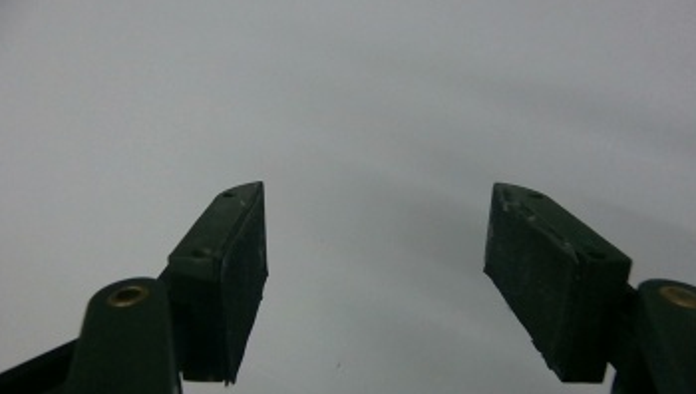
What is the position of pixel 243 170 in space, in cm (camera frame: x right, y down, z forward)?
(-5.2, -1.3, 21.3)

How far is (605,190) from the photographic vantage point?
6.78 inches

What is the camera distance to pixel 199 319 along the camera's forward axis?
2.72 inches

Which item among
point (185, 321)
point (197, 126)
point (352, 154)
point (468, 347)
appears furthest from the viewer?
point (197, 126)

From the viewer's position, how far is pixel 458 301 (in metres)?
0.175

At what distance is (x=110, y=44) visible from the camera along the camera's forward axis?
257 mm

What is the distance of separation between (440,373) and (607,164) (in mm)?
107

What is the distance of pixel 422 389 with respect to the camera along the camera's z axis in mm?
169

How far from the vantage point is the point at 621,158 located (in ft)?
0.570

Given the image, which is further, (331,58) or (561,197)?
(331,58)

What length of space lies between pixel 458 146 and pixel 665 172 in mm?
79

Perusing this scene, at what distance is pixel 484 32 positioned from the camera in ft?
0.664

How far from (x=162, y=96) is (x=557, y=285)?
0.225 m

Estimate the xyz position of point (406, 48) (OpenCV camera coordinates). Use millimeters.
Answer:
(29, -72, 210)

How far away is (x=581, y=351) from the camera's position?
7.5 centimetres

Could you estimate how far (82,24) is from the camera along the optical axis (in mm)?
267

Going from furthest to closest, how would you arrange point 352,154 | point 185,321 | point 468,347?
1. point 352,154
2. point 468,347
3. point 185,321

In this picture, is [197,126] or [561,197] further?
[197,126]

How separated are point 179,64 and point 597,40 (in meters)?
0.211

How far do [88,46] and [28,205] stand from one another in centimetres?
10.2

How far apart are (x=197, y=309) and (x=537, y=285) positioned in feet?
0.201

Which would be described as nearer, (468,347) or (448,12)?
(468,347)

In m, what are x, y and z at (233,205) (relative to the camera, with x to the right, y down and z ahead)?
(-0.023, 0.002, 0.087)
